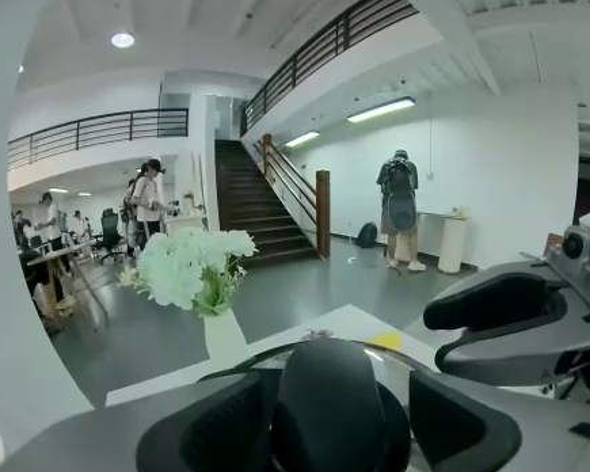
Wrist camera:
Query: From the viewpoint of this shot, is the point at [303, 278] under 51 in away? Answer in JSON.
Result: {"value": false}
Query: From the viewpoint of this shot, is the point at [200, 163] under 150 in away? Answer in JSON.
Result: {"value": true}
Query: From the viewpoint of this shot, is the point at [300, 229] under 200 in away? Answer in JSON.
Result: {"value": true}
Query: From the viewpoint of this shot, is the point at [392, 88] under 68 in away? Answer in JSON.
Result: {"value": false}
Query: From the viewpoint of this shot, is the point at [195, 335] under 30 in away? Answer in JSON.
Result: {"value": false}
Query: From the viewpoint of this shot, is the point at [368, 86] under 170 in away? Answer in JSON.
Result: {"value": true}
